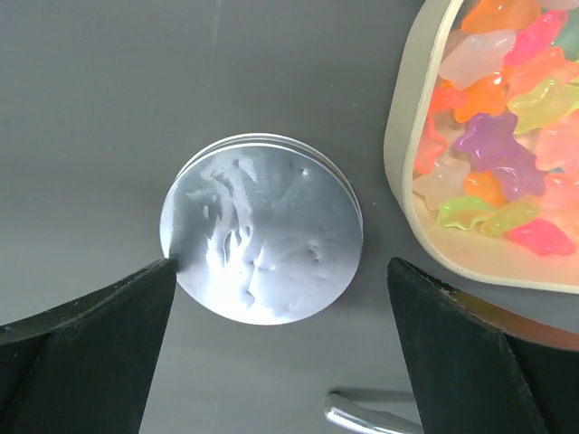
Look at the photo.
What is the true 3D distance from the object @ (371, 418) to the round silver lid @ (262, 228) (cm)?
Roughly 12.6 centimetres.
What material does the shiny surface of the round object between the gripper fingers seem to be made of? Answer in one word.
Metal
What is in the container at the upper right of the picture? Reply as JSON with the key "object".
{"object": "colourful translucent star-shaped pieces"}
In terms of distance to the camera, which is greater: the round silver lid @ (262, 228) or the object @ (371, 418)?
The object @ (371, 418) is farther.
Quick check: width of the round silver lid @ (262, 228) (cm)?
It measures about 8.2 centimetres.
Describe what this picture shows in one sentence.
Two black gripper fingers are above a grey surface with a dented round silver object, a pale container of colourful translucent star-shaped pieces, and the end of a shiny metal object at the bottom.
